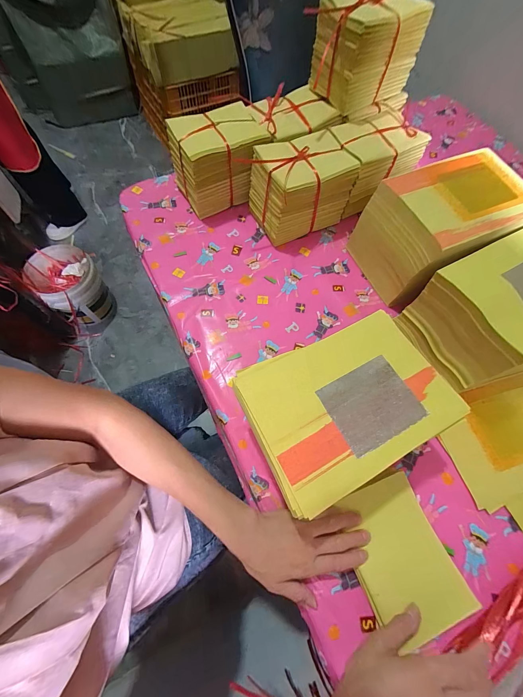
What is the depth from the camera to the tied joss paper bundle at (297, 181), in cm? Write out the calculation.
Edge pixels: (303, 136), (303, 236)
Actual size parallel to the image plane ≈ 20.1 cm
Apparent size = 236 − 136 = 100 px
Focal length ≈ 280 px
Distance from the camera = focal length × actual size / apparent size = 280 × 20.1 / 100 = 56.3 cm
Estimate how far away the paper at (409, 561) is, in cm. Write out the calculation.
Edge pixels: (355, 491), (439, 635)
Actual size parallel to the image plane ≈ 21.3 cm
Apparent size = √((439 − 355)² + (635 − 491)²) = 167 px
Distance from the camera = focal length × actual size / apparent size = 280 × 21.3 / 167 = 35.7 cm
